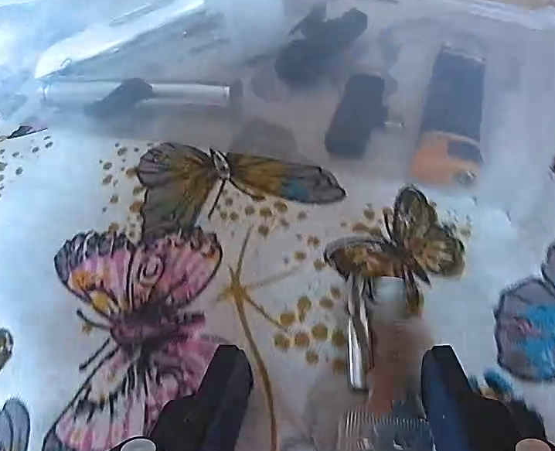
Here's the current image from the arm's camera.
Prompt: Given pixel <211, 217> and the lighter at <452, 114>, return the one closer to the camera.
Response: the lighter at <452, 114>

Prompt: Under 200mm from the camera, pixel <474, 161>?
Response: yes

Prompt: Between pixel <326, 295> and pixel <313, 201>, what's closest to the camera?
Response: pixel <326, 295>

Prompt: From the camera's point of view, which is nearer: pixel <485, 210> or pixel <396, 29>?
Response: pixel <396, 29>

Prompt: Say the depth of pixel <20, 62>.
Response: 178mm

